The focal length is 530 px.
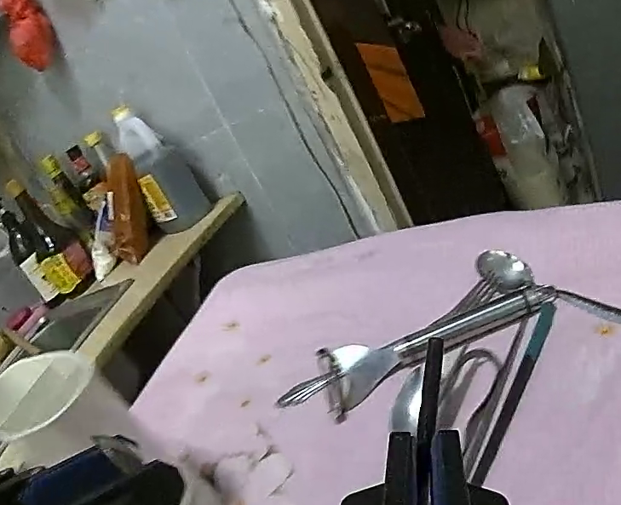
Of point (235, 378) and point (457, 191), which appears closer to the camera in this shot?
point (235, 378)

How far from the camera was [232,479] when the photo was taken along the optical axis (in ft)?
1.063

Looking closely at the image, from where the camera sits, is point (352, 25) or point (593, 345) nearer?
point (593, 345)

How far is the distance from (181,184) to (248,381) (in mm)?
556

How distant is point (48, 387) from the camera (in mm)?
350

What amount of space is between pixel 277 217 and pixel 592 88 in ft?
2.181

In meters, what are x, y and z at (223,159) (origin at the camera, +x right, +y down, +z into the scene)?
(-0.156, -0.164, 0.912)

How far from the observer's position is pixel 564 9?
84.2 centimetres

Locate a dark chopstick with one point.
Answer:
(428, 396)

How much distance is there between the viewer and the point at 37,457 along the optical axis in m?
0.265

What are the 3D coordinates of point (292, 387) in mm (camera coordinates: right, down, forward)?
(-14, 97, 375)

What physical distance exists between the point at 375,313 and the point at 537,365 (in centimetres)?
14.6

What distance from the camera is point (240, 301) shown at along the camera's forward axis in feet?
1.697

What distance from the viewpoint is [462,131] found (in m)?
1.479

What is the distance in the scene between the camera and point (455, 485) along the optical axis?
89 mm

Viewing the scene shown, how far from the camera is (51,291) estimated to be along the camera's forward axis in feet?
3.218

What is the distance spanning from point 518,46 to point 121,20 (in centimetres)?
144.6

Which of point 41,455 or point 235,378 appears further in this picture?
point 235,378
